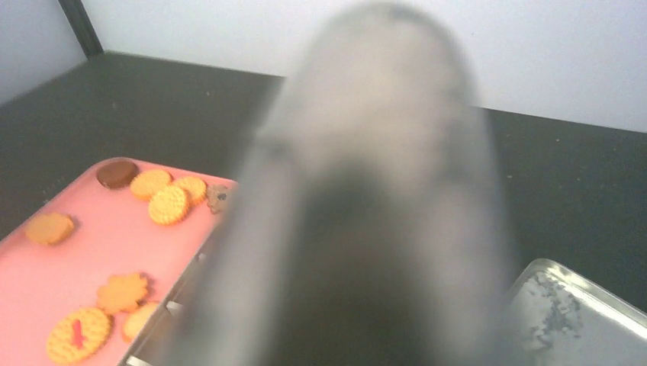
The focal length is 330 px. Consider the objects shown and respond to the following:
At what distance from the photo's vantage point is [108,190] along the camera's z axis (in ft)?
1.340

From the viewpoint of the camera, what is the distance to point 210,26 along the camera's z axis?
0.643 m

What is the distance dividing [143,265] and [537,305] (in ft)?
1.253

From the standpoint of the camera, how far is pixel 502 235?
0.364 m

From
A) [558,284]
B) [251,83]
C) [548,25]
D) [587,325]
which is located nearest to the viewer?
[587,325]

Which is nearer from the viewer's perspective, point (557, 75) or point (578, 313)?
point (578, 313)

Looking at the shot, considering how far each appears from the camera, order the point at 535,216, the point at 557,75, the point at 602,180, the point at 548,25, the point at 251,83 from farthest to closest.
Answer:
the point at 251,83 > the point at 557,75 > the point at 548,25 > the point at 602,180 > the point at 535,216

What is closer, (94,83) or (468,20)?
(468,20)

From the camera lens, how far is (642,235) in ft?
1.203

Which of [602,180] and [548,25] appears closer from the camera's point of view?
[602,180]

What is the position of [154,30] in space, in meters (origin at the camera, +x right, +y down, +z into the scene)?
(-0.347, -0.322, 0.687)

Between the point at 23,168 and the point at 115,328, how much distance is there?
0.312m

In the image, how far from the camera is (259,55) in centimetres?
65.1

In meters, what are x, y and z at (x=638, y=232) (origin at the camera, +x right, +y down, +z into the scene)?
(0.361, 0.055, 0.370)

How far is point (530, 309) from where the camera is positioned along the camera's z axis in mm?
300

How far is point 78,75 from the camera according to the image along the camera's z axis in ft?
2.118

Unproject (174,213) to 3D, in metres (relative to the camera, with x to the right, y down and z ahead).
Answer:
(-0.161, 0.032, 0.365)

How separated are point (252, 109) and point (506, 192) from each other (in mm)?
401

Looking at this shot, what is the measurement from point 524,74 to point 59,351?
68.0cm

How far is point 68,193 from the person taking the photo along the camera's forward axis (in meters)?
0.396

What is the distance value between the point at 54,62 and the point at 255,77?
1.445 ft

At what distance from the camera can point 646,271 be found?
1.094ft

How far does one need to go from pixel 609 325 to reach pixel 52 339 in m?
0.483
